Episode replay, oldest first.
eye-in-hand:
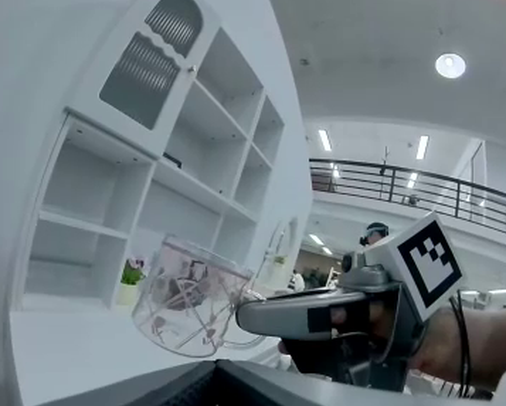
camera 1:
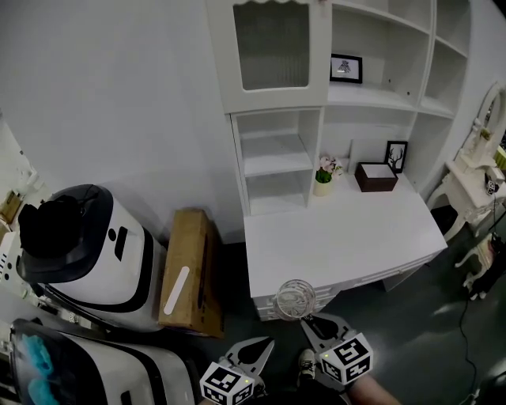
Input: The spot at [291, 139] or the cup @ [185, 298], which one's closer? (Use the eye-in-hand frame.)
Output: the cup @ [185, 298]
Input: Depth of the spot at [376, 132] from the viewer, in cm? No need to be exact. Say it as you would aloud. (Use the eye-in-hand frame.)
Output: five hundred centimetres
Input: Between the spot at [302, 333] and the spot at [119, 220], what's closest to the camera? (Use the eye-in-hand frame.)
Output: the spot at [302, 333]
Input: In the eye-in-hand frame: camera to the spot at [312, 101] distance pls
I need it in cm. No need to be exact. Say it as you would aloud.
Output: four hundred ninety-four centimetres
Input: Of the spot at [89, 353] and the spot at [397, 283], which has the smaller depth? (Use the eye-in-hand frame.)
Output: the spot at [397, 283]
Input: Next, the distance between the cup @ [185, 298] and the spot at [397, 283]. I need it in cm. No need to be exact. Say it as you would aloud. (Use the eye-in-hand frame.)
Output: sixteen centimetres
